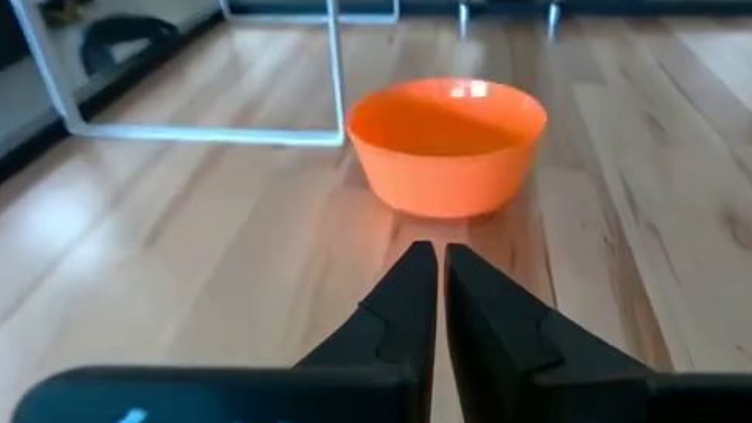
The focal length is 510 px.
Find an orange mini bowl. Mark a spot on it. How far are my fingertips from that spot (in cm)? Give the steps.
Where the fingertips would meet: pixel (447, 271), depth ≈ 11.0 cm
Orange mini bowl: pixel (444, 131), depth ≈ 32.9 cm
Forward = object depth - fingertip depth = 32.9 - 11.0 = 21.9 cm
Right of the fingertips ≈ 1.9 cm
Down from the fingertips ≈ -5.3 cm
Total distance = sqrt(forward^2 + right^2 + down^2) = sqrt(21.9^2 + 1.9^2 + (-5.3)^2) = 22.6 cm
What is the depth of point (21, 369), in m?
0.215
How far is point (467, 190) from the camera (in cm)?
26.0
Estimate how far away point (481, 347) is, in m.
0.076
